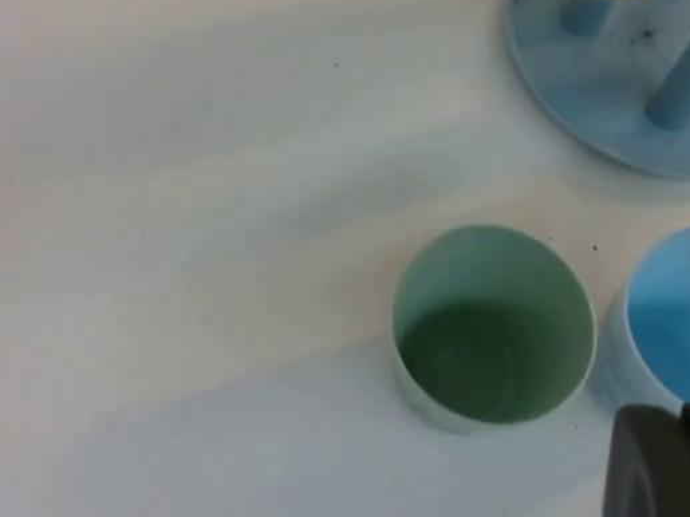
Query: Tell me the distance from the viewpoint to the spot at pixel (x=615, y=340).
Result: Approximately 32.7cm
Query: Tell me the distance from the viewpoint to the stand @ (x=630, y=103).
Result: Approximately 43.0cm
Query: Tell me the distance from the viewpoint to the spot at pixel (x=67, y=429).
Result: Approximately 37.0cm
Query: Tell me the distance from the viewpoint to the spot at pixel (x=69, y=360).
Result: Approximately 38.1cm
Query: Tell me the distance from the viewpoint to the spot at pixel (x=381, y=425).
Result: Approximately 37.3cm
Query: Tell me the distance from the viewpoint to the spot at pixel (x=185, y=498).
Result: Approximately 36.0cm
Query: How far is the spot at pixel (x=519, y=54) from me, looking through this camera?
Result: Approximately 44.0cm
Query: Is the spot at pixel (x=590, y=364) more than 10cm from where the picture was taken? Return a boolean.
Result: True
